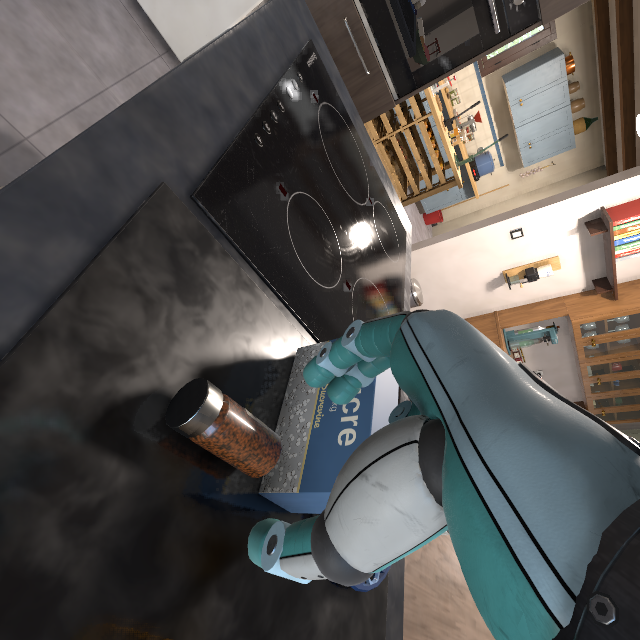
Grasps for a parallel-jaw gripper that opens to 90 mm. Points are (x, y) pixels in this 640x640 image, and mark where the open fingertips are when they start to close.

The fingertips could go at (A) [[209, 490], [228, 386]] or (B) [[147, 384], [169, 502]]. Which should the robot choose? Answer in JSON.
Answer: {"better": "A", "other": "slips"}

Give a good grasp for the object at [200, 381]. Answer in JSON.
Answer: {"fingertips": [[211, 488], [226, 386]]}

